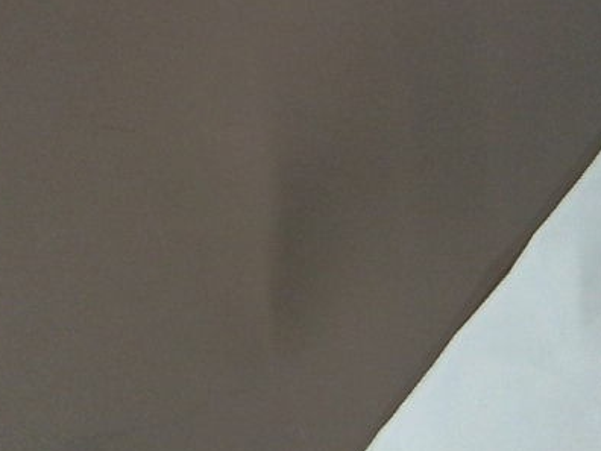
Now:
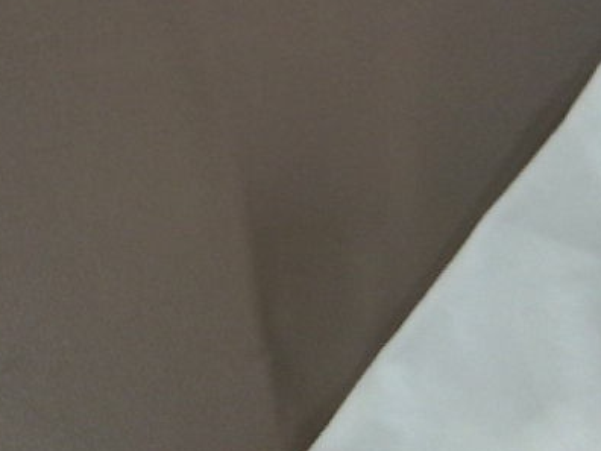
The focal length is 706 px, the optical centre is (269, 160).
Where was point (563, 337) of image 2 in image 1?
[514, 427]
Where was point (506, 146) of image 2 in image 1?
[472, 285]
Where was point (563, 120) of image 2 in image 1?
[513, 269]
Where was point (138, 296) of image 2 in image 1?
[208, 386]
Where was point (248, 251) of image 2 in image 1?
[287, 355]
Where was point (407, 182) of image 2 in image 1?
[402, 309]
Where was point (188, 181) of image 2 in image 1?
[248, 304]
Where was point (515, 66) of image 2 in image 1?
[479, 229]
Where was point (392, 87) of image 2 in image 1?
[393, 242]
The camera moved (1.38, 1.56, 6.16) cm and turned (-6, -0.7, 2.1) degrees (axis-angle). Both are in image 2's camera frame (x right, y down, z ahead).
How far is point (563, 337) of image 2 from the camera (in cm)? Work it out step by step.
In image 1: (514, 427)
Lens distortion: small
Without the rotation = (514, 427) rotated by (6, 0.7, -2.1) degrees = (524, 337)
Shift in x = 524 - 563 = -39 px
Pixels from centre = 524 - 269 = 255 px
Depth = (focal length * move right - pixels from centre * move ahead) / shift = (706 * 1.38 - 255 * 6.16) / (-39) = (974.28 - 1570.8) / (-39) = -596.52 / (-39) = 15.3 cm
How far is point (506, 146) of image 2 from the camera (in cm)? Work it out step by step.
In image 1: (472, 285)
Lens distortion: small
Without the rotation = (472, 285) rotated by (6, 0.7, -2.1) degrees = (482, 203)
Shift in y = 203 - 146 = 57 px
Pixels from centre = 203 - 160 = 43 px
Depth = (focal length * move down - pixels from centre * move ahead) / shift = (706 * 1.56 - 43 * 6.16) / 57 = (1101.36 - 264.88) / 57 = 836.48 / 57 = 14.7 cm
